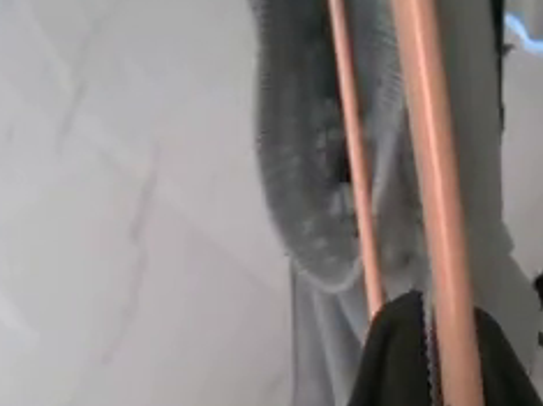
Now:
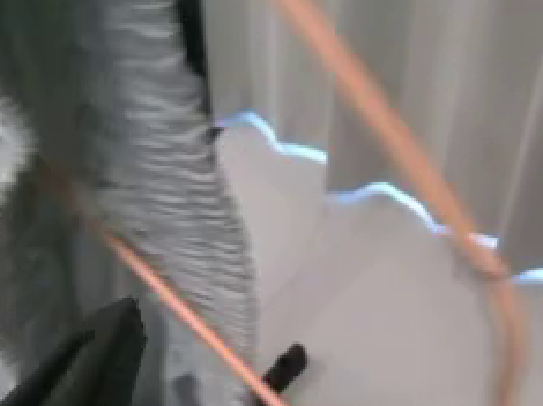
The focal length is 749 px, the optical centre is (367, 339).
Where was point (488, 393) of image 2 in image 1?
out of view
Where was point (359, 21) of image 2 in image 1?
out of view
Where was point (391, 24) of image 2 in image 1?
out of view
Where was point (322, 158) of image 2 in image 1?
out of view
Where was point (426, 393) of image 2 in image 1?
out of view
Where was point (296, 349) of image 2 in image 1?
out of view
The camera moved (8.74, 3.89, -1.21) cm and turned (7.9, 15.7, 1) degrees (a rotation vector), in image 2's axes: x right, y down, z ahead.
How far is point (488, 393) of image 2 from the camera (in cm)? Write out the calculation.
Match in image 1: out of view, so can't triangulate
Depth by eye: about 132.3 cm
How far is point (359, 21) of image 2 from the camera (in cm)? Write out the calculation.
Match in image 1: out of view, so can't triangulate
Depth by eye: about 136.9 cm
